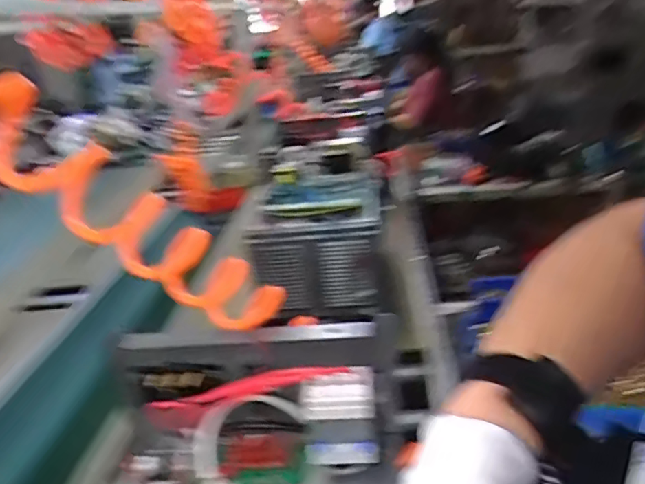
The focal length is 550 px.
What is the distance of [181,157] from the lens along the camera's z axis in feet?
4.871

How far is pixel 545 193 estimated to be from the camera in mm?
1991

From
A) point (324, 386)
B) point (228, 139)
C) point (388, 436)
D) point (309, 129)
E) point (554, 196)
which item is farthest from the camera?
point (228, 139)

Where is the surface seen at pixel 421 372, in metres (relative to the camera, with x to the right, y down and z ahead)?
(0.212, 0.280, 1.171)

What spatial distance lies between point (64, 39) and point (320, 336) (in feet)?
5.357

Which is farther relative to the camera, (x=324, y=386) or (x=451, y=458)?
(x=324, y=386)

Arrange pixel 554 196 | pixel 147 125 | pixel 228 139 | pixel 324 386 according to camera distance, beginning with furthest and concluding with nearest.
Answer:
pixel 228 139
pixel 554 196
pixel 147 125
pixel 324 386

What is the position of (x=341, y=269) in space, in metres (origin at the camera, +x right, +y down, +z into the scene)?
(0.041, 0.059, 1.196)

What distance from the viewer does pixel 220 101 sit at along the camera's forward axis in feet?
6.667

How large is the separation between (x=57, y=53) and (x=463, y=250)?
5.791 ft

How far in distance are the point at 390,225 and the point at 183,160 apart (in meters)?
0.621

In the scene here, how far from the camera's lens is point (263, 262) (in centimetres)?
120.2

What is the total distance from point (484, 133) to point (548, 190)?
36.2cm

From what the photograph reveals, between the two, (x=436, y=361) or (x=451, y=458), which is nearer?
(x=451, y=458)

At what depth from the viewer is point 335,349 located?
0.519 m

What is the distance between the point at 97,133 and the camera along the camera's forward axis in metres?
1.566

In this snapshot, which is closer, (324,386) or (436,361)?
(324,386)

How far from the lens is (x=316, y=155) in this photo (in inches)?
55.58

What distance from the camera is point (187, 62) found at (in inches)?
65.41

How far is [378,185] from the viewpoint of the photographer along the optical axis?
4.628 ft

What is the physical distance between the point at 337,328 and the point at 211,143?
2343 mm

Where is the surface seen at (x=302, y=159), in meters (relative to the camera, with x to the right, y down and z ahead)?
(-0.051, -0.214, 1.425)

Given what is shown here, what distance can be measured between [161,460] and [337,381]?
18.9 centimetres
